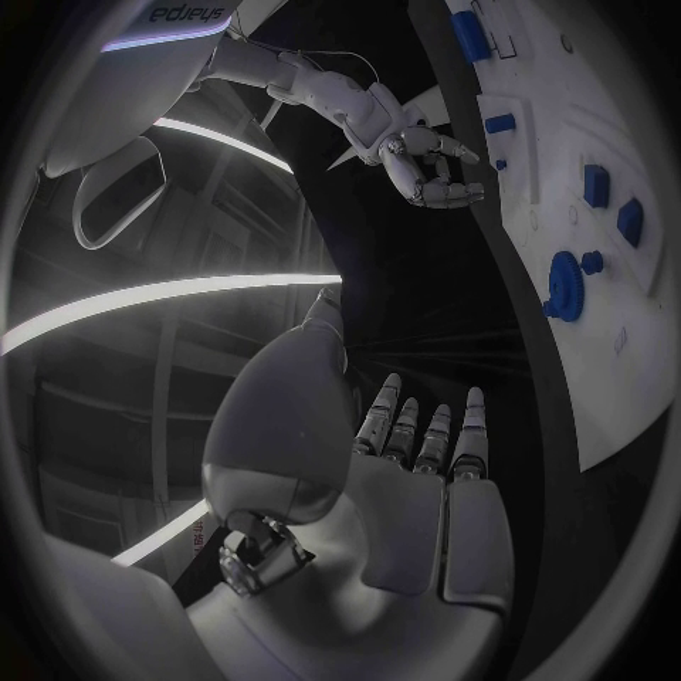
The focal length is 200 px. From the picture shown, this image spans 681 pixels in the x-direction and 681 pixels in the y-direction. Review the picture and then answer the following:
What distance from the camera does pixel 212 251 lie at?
191.4 centimetres

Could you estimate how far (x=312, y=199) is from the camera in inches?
53.72

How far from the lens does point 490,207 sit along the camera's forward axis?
0.296 metres

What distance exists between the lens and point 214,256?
1952 millimetres

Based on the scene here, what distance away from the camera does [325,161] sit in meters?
1.088

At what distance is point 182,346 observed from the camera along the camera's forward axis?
56.02 inches

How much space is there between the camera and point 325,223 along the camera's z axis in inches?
58.23

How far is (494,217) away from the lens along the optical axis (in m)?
0.288

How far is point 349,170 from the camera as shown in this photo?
107.0 centimetres
